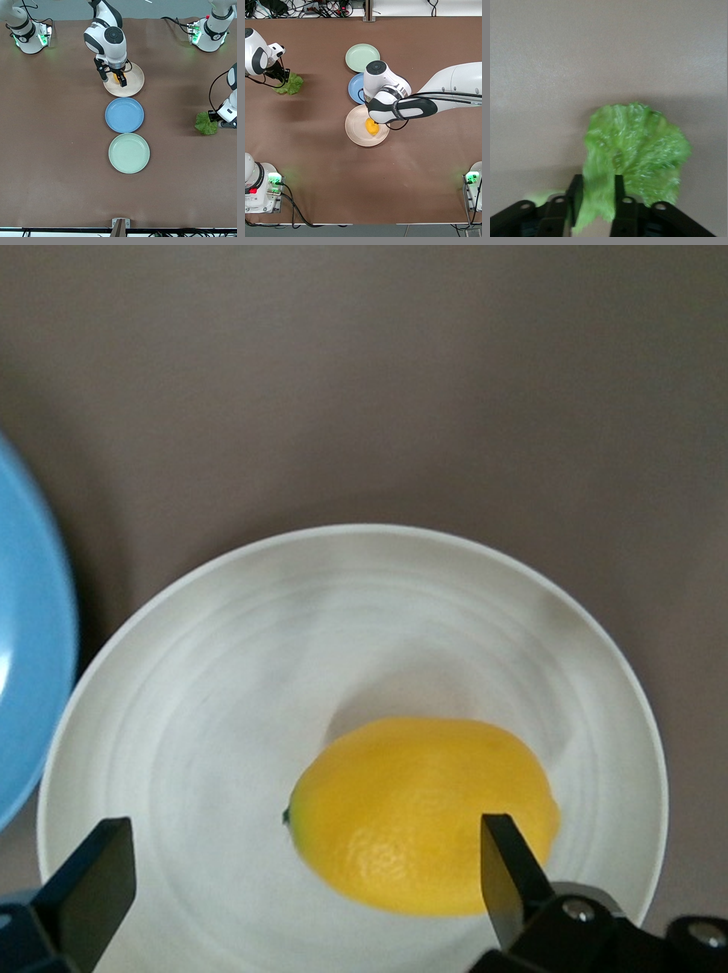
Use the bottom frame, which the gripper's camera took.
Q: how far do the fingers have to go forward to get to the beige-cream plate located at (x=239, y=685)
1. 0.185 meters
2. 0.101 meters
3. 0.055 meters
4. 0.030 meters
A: 3.
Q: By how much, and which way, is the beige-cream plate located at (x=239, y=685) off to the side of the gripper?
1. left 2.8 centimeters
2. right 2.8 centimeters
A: 1.
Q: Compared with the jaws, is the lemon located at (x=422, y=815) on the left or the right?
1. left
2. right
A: 2.
